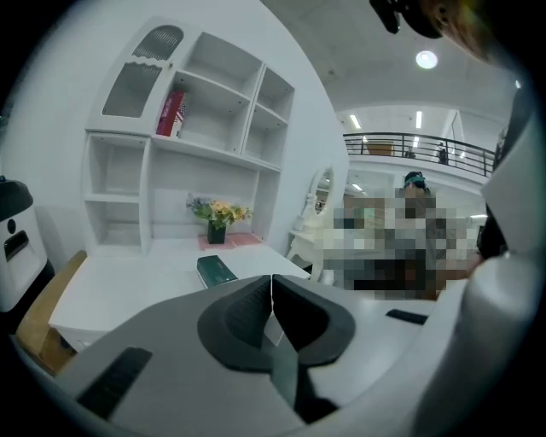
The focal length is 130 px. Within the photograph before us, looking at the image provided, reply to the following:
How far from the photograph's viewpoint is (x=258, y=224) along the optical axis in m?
0.968

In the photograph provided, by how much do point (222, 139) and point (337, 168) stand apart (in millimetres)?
1762

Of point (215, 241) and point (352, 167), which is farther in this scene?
point (352, 167)

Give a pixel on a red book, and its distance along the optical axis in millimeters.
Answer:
(171,114), 401 millimeters

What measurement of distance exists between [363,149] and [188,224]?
5.144 m

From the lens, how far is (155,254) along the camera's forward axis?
1.538 ft

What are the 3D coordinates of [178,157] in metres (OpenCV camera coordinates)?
(-0.530, -0.334, 0.610)

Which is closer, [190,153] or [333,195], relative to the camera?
[190,153]

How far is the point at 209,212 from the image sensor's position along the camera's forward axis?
0.702 metres

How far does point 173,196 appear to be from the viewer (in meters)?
0.649

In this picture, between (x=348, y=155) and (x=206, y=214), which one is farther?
(x=348, y=155)

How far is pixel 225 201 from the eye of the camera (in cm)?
87.0

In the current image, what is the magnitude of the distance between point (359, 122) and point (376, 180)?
223.8 centimetres

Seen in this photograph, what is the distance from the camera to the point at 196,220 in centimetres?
77.0

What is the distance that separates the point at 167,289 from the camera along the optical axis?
1.074ft

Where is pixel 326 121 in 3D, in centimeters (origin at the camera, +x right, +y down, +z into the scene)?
(71.9, -122.7, 138.5)

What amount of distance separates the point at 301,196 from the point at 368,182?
4.118 metres

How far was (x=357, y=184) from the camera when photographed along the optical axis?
4.231 metres
